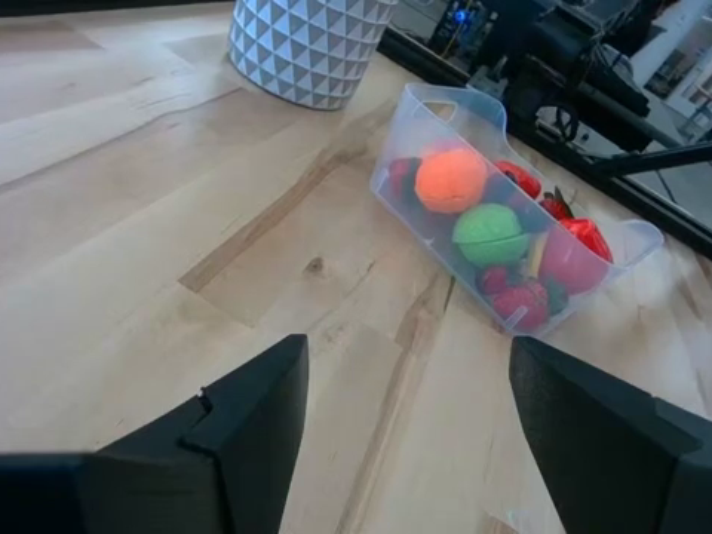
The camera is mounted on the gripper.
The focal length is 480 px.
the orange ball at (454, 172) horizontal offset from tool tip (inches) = right by 1.7
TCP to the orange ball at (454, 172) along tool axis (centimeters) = 20.6
